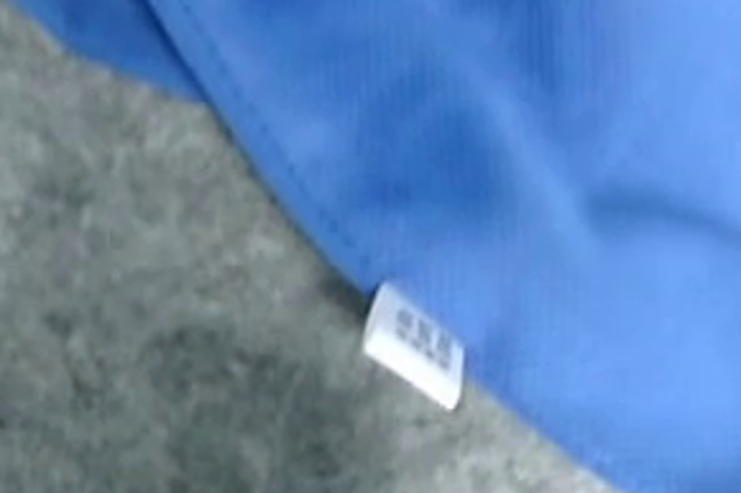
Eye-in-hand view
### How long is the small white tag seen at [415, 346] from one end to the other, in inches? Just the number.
0.7

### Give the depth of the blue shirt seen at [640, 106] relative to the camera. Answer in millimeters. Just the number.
179

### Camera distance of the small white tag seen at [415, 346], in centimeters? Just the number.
16.5

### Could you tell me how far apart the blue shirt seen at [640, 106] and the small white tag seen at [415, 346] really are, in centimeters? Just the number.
5.3

